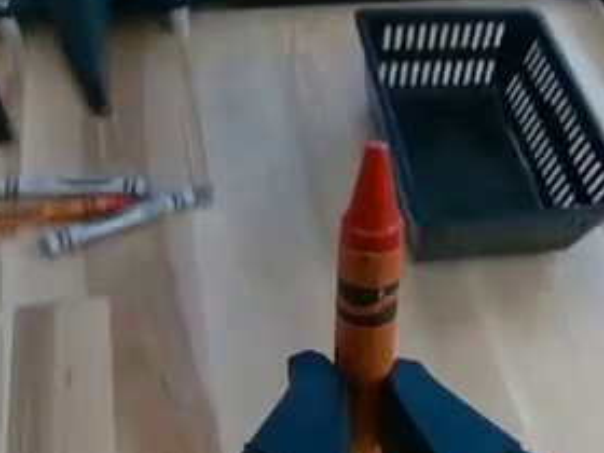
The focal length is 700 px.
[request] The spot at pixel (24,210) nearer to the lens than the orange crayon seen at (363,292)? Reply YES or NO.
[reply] NO
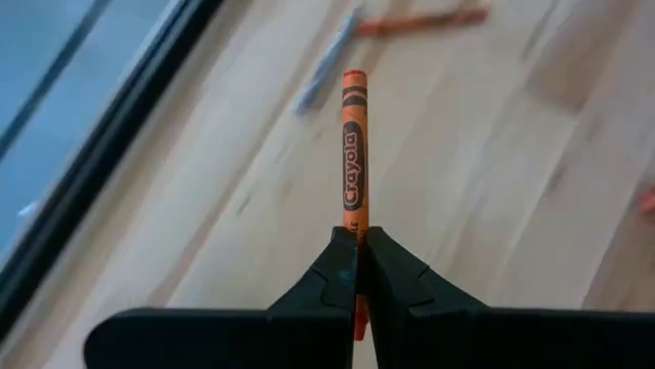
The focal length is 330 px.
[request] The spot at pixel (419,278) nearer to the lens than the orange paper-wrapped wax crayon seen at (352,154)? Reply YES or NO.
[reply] YES
